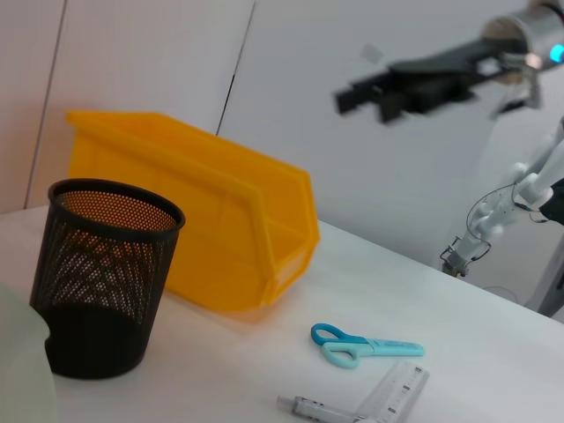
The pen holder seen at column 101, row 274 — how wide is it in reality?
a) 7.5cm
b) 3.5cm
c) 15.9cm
a
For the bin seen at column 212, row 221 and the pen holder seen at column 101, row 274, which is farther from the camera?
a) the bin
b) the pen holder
a
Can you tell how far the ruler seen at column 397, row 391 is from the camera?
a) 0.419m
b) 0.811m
a
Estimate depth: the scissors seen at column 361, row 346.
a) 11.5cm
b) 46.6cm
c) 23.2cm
b
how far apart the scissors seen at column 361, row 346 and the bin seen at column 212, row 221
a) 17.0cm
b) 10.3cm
a
